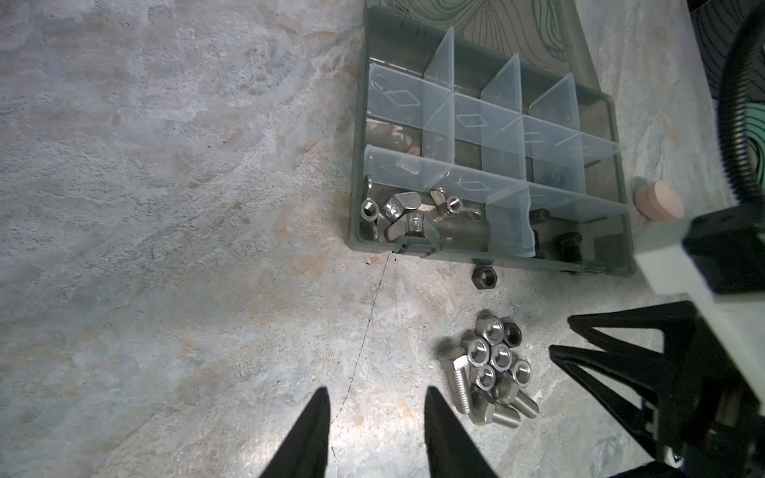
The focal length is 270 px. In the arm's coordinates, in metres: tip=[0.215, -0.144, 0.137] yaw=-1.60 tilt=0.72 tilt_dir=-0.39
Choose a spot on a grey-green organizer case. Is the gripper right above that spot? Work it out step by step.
Grey-green organizer case: pixel (402, 44)
Going straight down, the gripper lands at: (325, 346)
Gap right in the image ≈ 0.061 m
Gap up in the image ≈ 0.261 m
Image right, in the arm's axes = (cos(yaw), sin(yaw)) = (cos(-1.60), sin(-1.60)) = (-0.029, -1.000)
Image up, in the arm's axes = (-sin(yaw), cos(yaw)) = (1.000, -0.029)
Move = gap right × image right + gap up × image up = 0.061 × (-0.029, -1.000) + 0.261 × (1.000, -0.029) = (0.259, -0.069) m
Target = tip + move = (0.215, -0.144) + (0.259, -0.069) = (0.474, -0.213) m
Distance to move = √(0.259² + (-0.069)²) = 0.268 m
Lined up (within 0.02 m)? 0.268 ≥ 0.02, so no
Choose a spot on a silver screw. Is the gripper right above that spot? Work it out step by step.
Silver screw: pixel (452, 359)
Going straight down, the gripper lands at: (325, 346)
Gap right in the image ≈ 0.104 m
Gap up in the image ≈ -0.012 m
Image right, in the arm's axes = (cos(yaw), sin(yaw)) = (cos(-1.60), sin(-1.60)) = (-0.029, -1.000)
Image up, in the arm's axes = (-sin(yaw), cos(yaw)) = (1.000, -0.029)
Move = gap right × image right + gap up × image up = 0.104 × (-0.029, -1.000) + (-0.012) × (1.000, -0.029) = (-0.015, -0.104) m
Target = tip + move = (0.215, -0.144) + (-0.015, -0.104) = (0.200, -0.248) m
Distance to move = √((-0.015)² + (-0.104)²) = 0.105 m
Lined up (within 0.02 m)? 0.105 ≥ 0.02, so no
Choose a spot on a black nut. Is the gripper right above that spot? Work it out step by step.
Black nut: pixel (484, 276)
Going straight down, the gripper lands at: (325, 346)
Gap right in the image ≈ 0.158 m
Gap up in the image ≈ 0.056 m
Image right, in the arm's axes = (cos(yaw), sin(yaw)) = (cos(-1.60), sin(-1.60)) = (-0.029, -1.000)
Image up, in the arm's axes = (-sin(yaw), cos(yaw)) = (1.000, -0.029)
Move = gap right × image right + gap up × image up = 0.158 × (-0.029, -1.000) + 0.056 × (1.000, -0.029) = (0.051, -0.160) m
Target = tip + move = (0.215, -0.144) + (0.051, -0.160) = (0.266, -0.304) m
Distance to move = √(0.051² + (-0.160)²) = 0.168 m
Lined up (within 0.02 m)? 0.168 ≥ 0.02, so no
